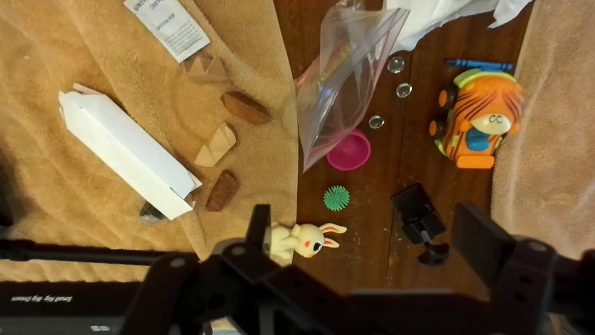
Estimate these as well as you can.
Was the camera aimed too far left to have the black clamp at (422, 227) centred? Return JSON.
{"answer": "yes"}
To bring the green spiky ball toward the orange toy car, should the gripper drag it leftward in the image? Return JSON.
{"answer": "no"}
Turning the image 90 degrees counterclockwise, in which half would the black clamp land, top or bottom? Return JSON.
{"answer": "top"}
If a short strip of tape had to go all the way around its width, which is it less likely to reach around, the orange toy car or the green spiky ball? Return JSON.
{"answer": "the orange toy car"}
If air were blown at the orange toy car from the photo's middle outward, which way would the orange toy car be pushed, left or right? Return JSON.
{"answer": "right"}
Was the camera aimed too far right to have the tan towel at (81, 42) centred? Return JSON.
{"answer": "yes"}
